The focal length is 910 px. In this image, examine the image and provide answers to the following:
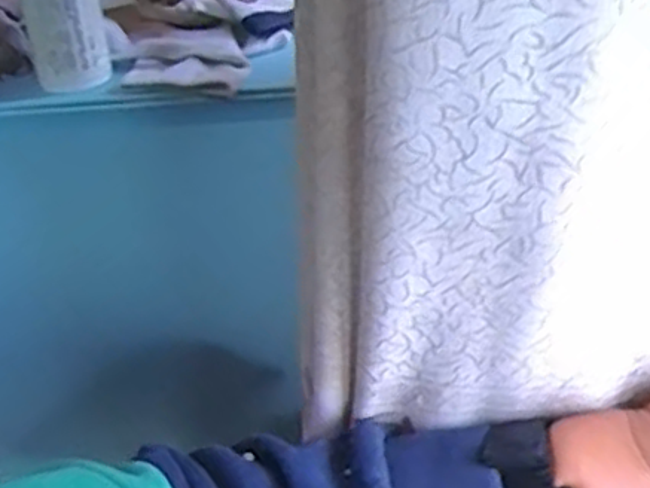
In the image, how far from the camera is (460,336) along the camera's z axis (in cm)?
34.3

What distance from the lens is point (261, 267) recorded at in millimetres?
765

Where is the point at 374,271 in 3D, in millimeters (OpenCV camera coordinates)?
(17, 9, 321)

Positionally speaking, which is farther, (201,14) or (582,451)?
(201,14)

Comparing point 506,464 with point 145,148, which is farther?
point 145,148

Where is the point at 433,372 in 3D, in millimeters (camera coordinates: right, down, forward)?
(42, 50, 361)

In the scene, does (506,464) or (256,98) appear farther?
(256,98)

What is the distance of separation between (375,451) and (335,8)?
7.04 inches

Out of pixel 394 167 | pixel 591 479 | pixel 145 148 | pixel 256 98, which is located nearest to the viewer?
pixel 394 167

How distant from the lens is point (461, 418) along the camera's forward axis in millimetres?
379

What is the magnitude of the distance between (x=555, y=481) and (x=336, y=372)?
93 millimetres

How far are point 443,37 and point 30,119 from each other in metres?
0.40

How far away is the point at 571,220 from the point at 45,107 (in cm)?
37.9

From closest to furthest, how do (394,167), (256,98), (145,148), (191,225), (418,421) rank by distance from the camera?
(394,167) → (418,421) → (256,98) → (145,148) → (191,225)

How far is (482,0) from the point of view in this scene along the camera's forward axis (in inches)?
9.39

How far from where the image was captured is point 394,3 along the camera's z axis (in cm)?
24.2

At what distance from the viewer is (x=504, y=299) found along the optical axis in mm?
325

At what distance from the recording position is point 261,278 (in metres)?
0.78

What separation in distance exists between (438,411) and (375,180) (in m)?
0.13

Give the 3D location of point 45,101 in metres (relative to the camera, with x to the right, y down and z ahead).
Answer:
(-0.175, -0.089, 0.560)

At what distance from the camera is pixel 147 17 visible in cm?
61.9

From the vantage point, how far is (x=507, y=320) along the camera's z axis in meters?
0.33

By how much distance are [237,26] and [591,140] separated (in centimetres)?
35.8
